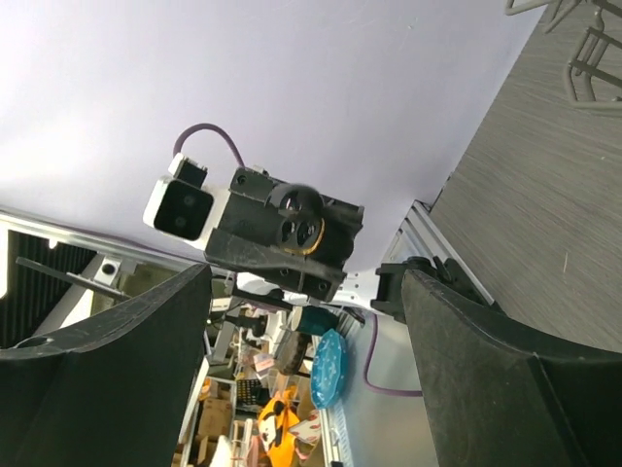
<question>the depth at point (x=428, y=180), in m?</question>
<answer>0.799 m.</answer>
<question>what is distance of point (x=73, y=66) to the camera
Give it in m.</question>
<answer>0.632 m.</answer>
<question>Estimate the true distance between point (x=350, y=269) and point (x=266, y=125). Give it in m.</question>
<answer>0.384 m.</answer>
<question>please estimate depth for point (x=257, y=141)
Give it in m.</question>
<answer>0.726 m.</answer>
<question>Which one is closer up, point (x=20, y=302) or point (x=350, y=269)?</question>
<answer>Point (x=350, y=269).</answer>
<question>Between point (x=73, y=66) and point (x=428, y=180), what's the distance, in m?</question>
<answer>0.687 m.</answer>
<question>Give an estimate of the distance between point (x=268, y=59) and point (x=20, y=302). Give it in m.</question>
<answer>4.187 m.</answer>
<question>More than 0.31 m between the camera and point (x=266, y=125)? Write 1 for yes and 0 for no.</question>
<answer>1</answer>
